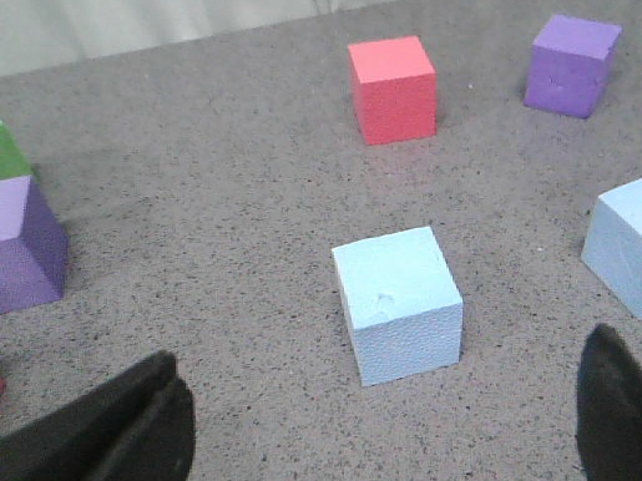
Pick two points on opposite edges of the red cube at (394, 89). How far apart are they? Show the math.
Physical span ≈ 8.2 cm
Edges: (388, 40), (401, 140)
Apparent span = √((401 − 388)² + (140 − 40)²) = 101 px
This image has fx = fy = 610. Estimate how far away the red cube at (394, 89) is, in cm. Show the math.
Distance from the camera = focal length × physical span / apparent span = 610 × 8.2 / 101 = 49.5 cm
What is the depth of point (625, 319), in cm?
38.3
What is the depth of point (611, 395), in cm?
9.6
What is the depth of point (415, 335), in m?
0.333
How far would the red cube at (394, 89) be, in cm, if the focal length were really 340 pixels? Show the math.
Distance from the camera = focal length × physical span / apparent span = 340 × 8.2 / 101 = 27.6 cm
